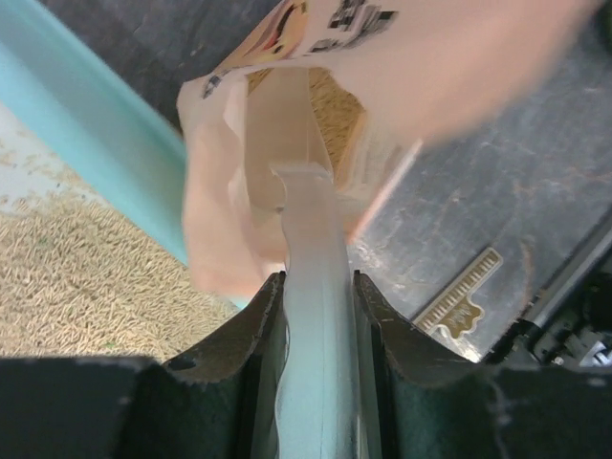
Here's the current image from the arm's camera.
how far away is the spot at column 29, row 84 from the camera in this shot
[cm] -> 18.3 cm
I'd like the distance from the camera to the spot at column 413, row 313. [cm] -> 41.2 cm
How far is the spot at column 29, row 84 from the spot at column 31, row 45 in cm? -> 4.0 cm
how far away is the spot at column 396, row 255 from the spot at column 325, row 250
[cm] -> 27.6 cm
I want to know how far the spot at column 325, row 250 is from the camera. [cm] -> 13.7 cm
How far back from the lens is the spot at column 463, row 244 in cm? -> 41.5 cm
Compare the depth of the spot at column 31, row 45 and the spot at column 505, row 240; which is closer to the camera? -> the spot at column 31, row 45
